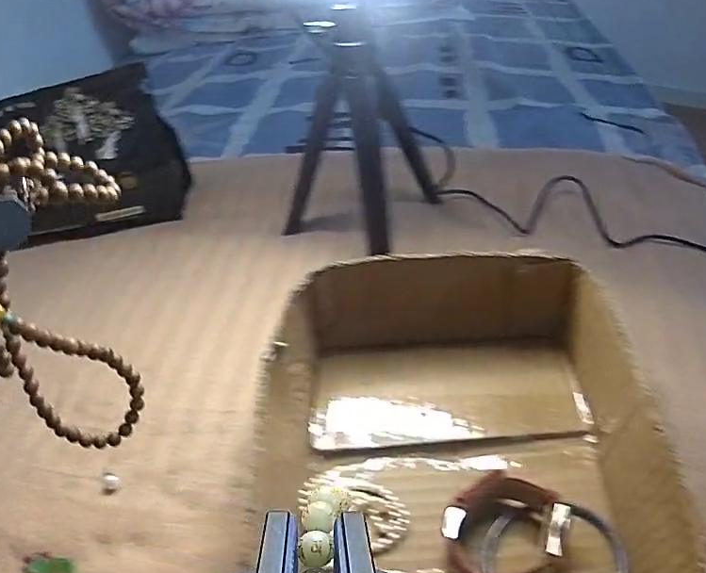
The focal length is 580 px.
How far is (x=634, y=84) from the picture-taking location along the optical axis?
76.1 cm

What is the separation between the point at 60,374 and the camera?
14.96 inches

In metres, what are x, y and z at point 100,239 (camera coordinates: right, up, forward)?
(-0.240, 0.051, 0.520)

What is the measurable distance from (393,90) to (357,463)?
0.26 meters

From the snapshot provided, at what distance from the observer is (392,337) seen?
355 mm

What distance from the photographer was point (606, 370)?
0.28m

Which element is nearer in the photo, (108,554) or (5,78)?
(108,554)

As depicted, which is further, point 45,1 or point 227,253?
point 45,1

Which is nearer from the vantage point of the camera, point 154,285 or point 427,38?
point 154,285

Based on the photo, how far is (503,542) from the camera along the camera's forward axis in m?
0.25

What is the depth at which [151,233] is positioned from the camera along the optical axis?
0.52 m

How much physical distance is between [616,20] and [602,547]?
1582 millimetres

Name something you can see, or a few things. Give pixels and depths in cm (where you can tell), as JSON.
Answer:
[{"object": "pale green bead bracelet", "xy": [318, 555]}, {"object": "pearl strand", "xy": [388, 517]}, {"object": "small pearl", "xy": [110, 482], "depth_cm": 30.3}, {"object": "open cardboard box", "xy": [601, 369], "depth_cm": 28.9}, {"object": "black tripod", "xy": [372, 170], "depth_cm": 39.2}, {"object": "brown leather watch", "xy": [501, 541], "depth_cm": 25.1}]

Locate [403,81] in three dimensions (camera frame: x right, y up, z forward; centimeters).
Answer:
(7.4, 29.3, 79.0)

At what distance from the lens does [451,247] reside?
1.470 feet

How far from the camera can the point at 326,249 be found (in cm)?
46.1

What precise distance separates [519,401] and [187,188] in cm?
37.9

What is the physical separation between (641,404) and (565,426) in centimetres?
5.9
